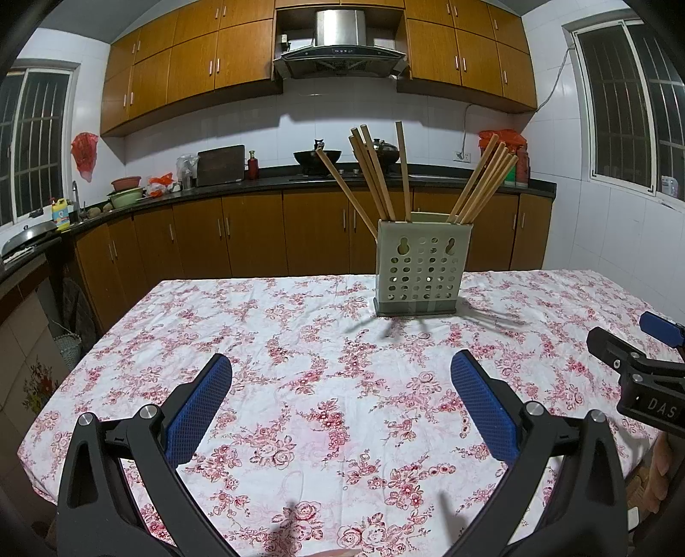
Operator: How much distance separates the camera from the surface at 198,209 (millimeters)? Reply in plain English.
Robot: The surface at 198,209 is at a depth of 1400 mm.
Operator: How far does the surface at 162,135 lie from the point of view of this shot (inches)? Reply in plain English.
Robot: The range from the camera to the surface at 162,135 is 65 in.
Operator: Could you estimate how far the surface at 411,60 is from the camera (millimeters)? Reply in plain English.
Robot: The estimated depth of the surface at 411,60 from the camera is 1244 mm.
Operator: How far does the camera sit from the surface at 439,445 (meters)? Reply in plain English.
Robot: The surface at 439,445 has a depth from the camera of 0.18 m.
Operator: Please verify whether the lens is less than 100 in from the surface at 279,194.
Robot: Yes
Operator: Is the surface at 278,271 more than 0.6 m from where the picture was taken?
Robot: Yes
